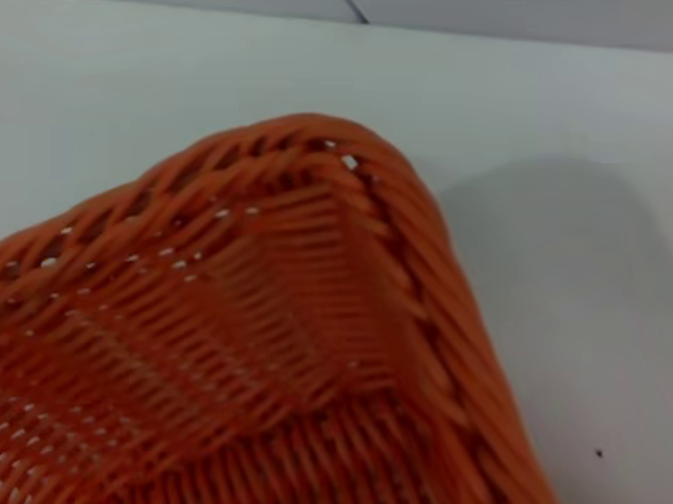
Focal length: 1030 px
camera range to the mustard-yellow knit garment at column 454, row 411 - No mustard-yellow knit garment in view.
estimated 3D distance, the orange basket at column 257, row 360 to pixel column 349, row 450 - 37 millimeters.
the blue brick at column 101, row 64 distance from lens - Not in this picture.
